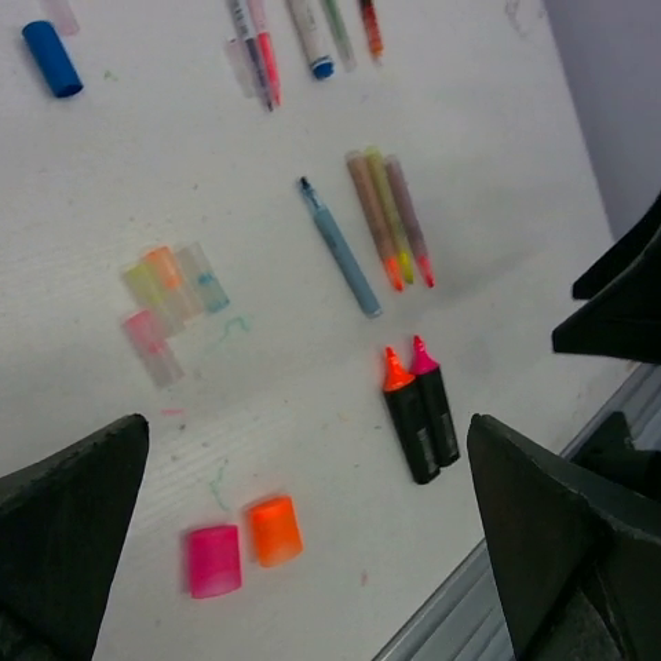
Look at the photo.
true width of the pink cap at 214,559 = 2.7 cm
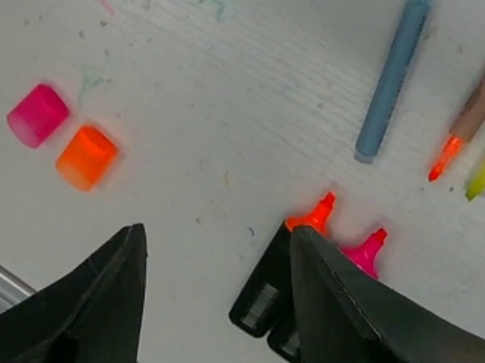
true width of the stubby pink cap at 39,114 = 3.6 cm
